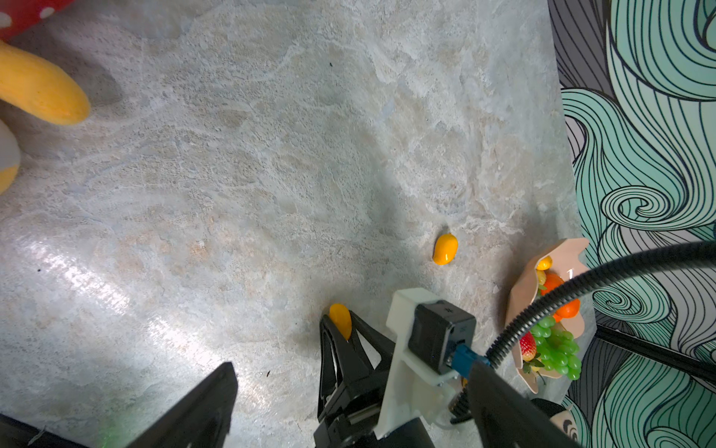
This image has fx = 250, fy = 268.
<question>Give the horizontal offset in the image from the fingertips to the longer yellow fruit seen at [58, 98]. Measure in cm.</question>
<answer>left 14.9</answer>
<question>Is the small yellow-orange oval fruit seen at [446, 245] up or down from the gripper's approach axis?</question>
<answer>down</answer>
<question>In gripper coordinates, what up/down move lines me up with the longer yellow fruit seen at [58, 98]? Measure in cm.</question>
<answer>up 8.6</answer>
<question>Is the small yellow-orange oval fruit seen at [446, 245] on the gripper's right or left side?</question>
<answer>right</answer>
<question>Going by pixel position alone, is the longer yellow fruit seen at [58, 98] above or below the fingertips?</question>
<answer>Above.</answer>
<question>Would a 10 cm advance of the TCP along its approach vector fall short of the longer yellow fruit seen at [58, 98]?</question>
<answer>No.</answer>
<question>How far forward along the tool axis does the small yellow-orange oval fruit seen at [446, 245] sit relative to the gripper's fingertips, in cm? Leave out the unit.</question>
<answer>21.2</answer>
